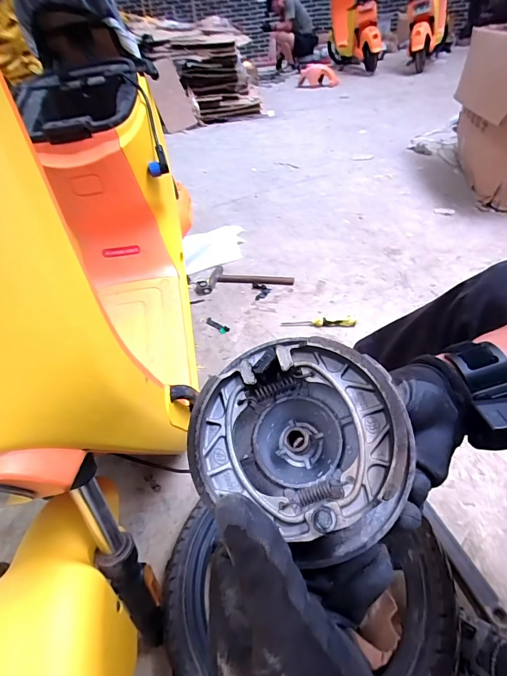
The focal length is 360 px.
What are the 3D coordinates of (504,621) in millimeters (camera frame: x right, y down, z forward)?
(345, 390, 490)

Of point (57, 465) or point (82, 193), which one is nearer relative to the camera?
point (57, 465)

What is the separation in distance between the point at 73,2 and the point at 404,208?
1.269 meters

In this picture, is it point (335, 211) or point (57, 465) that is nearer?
point (57, 465)

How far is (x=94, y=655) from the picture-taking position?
0.361 m

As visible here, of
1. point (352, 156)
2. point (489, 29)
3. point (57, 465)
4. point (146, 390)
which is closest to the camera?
point (57, 465)

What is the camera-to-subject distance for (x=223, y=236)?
1.454m

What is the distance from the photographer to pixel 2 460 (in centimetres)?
24.6

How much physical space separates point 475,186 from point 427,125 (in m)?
0.990

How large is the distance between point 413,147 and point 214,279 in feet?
5.444

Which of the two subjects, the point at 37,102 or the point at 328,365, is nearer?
the point at 328,365

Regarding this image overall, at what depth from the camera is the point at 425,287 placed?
3.531 feet

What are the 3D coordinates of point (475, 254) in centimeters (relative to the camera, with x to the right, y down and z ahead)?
(73.0, -27.6, 118.2)

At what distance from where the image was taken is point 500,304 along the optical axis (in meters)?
0.357

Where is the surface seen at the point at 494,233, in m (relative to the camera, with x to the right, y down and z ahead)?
(0.867, -0.377, 1.293)

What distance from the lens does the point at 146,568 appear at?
1.508 feet

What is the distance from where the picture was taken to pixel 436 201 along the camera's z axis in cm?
153.7

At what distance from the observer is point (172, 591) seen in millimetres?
499

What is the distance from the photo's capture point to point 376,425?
7.47 inches

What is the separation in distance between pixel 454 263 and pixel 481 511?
81.1 cm

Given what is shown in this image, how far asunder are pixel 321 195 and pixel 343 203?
0.144 meters

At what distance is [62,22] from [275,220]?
0.925 metres

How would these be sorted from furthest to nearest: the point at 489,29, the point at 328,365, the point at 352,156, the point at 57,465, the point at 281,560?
the point at 352,156
the point at 489,29
the point at 57,465
the point at 328,365
the point at 281,560
